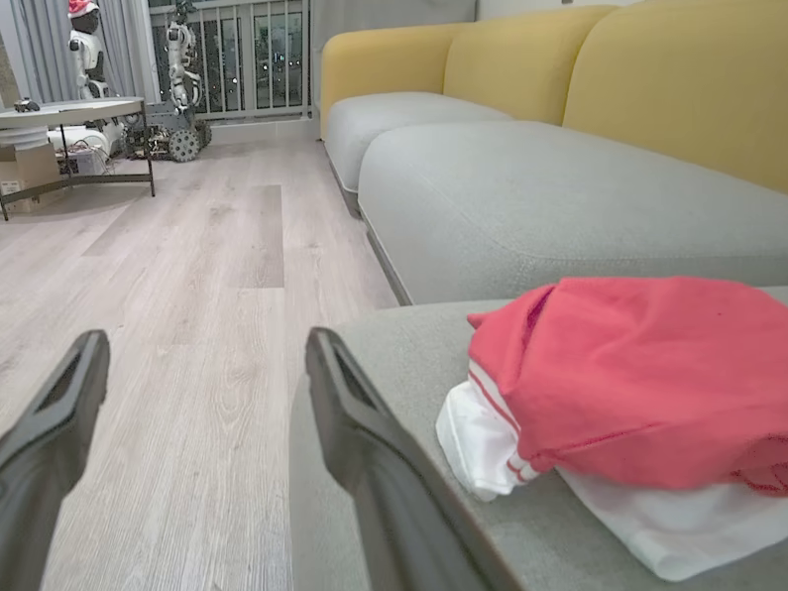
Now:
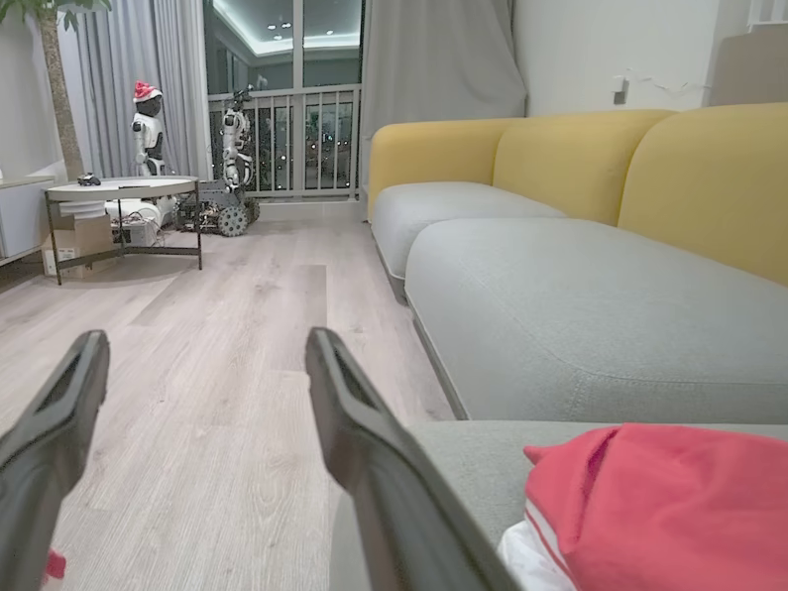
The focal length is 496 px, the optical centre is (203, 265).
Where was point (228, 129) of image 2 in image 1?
[173, 44]
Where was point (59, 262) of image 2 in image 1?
[4, 196]
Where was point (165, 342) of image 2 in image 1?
[121, 268]
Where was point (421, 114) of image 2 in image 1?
[371, 24]
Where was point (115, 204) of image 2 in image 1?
[58, 133]
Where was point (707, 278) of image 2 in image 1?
[643, 166]
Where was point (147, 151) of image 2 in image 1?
[87, 72]
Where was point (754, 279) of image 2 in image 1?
[687, 165]
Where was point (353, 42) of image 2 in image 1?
out of view
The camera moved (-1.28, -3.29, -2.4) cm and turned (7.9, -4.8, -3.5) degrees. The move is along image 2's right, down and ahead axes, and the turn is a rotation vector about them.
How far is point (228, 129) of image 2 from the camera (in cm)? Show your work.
Match in image 1: (173, 44)
Lens distortion: small
Corrected for the turn = (173, 44) rotated by (-7.9, 4.8, 3.5) degrees = (226, 122)
Shift in y = 122 - 129 = -7 px, too small to triangulate
Depth by eye ≈ 333.5 cm
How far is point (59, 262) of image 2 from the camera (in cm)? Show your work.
Match in image 1: (4, 196)
Lens distortion: small
Corrected for the turn = (4, 196) rotated by (-7.9, 4.8, 3.5) degrees = (55, 256)
Shift in y = 256 - 262 = -6 px, too small to triangulate
Depth by eye ≈ 235.6 cm
